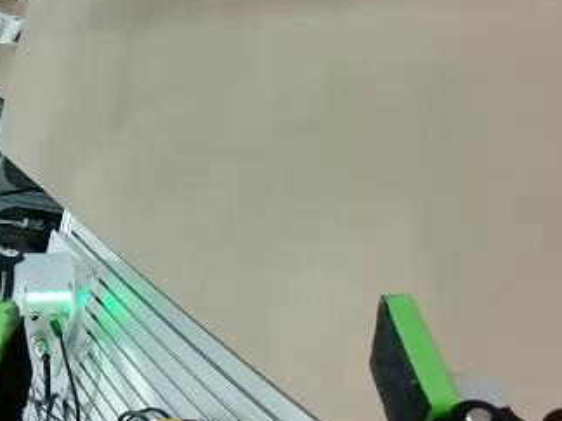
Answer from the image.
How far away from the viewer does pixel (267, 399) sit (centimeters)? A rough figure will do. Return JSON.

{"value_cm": 61}

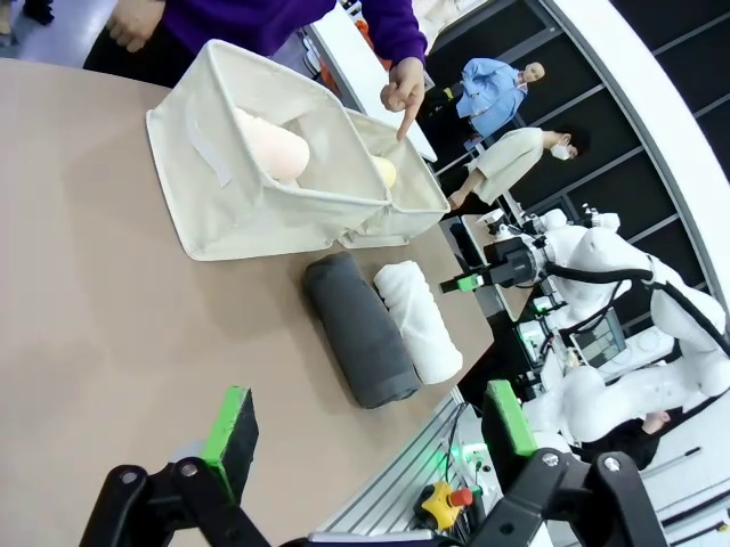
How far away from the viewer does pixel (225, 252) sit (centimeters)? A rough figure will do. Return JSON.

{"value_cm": 45}

